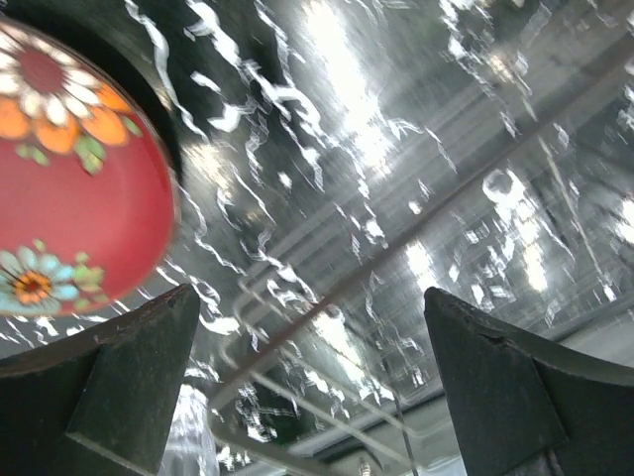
**Question:** how much further does the gripper need to advance to be level with the patterned bowl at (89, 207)
[1] 36mm
[2] 124mm
[3] 232mm
[4] 67mm
**Answer:** 4

**Question:** In which direction and by how much should the end effector translate sideways to align with the patterned bowl?
[1] right 123mm
[2] left 123mm
**Answer:** 2

